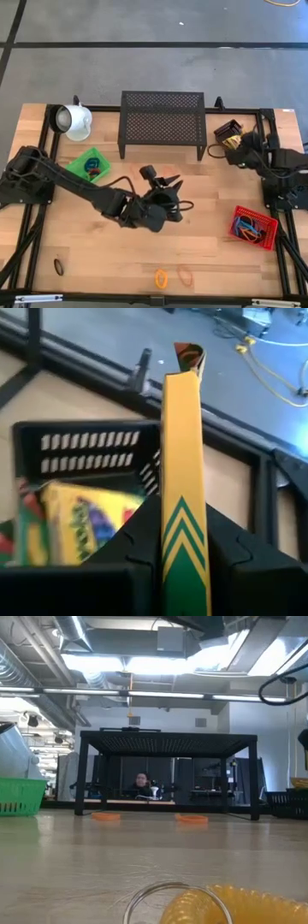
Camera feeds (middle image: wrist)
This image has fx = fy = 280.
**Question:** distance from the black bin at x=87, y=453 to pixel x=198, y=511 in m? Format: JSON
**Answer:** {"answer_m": 0.160}

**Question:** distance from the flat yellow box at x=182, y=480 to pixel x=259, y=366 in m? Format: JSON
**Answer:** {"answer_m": 2.601}

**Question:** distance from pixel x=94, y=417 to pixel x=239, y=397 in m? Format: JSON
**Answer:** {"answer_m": 1.923}

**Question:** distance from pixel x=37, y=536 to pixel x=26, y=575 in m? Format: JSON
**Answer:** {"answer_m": 0.106}

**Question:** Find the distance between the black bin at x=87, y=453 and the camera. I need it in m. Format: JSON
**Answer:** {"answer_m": 0.216}

